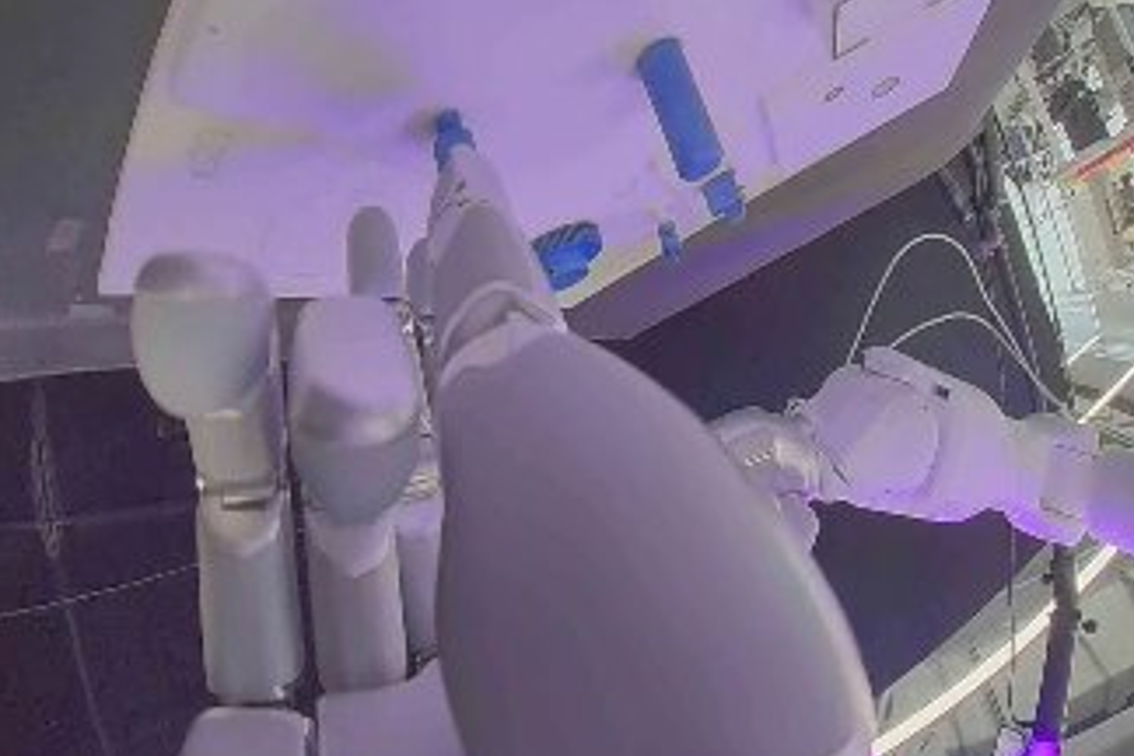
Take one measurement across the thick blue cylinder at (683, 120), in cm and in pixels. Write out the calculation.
Physical size ≈ 4.1 cm
Edges: (652, 43), (705, 172)
Size in the image = √((705 - 652)² + (172 - 43)²) = 139 px
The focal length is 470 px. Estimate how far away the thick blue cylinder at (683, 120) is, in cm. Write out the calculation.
Depth = focal length · physical size / size in the image = 470 · 4.1 / 139 = 13.9 cm
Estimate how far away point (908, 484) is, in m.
0.32
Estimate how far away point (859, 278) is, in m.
0.72
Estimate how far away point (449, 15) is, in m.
0.11
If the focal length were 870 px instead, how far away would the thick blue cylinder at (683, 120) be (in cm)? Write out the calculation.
Depth = focal length · physical size / size in the image = 870 · 4.1 / 139 = 25.7 cm
